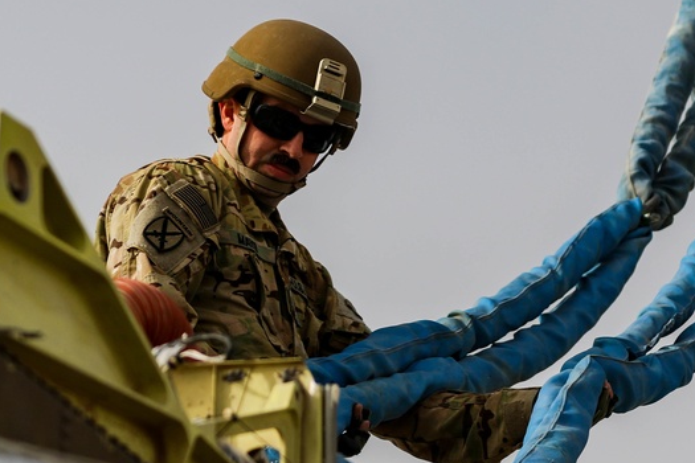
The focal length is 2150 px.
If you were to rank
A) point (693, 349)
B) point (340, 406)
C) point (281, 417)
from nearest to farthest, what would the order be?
point (281, 417) → point (340, 406) → point (693, 349)

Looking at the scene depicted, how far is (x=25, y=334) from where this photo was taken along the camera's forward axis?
14.1 feet

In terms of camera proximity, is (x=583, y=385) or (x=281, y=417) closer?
(x=281, y=417)

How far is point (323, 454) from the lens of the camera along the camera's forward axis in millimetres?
5698

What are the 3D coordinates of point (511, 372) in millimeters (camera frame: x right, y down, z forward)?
(677, 581, 8868)

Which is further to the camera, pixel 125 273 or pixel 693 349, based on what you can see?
pixel 693 349

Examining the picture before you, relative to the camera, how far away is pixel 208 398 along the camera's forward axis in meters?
5.90

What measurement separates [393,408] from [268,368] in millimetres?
2356

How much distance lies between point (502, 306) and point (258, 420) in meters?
3.41

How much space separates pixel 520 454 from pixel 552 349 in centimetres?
126

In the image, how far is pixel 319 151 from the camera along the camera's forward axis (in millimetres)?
8984

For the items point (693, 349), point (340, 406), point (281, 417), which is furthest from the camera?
point (693, 349)

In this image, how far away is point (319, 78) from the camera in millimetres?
8839

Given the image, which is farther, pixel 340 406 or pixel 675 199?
pixel 675 199

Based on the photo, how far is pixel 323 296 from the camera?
9.02 metres

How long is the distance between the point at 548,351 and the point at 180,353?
3647mm

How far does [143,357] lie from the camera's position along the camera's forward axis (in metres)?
4.92

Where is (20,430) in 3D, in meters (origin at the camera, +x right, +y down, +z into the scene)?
(-0.61, 0.37, 4.05)

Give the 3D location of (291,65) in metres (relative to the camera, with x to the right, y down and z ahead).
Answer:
(-0.23, -0.68, 8.84)

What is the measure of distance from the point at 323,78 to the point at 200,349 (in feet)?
7.91

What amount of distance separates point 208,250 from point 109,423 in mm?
3468

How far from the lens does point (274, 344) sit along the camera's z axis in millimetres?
8298

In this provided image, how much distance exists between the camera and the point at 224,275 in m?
8.28
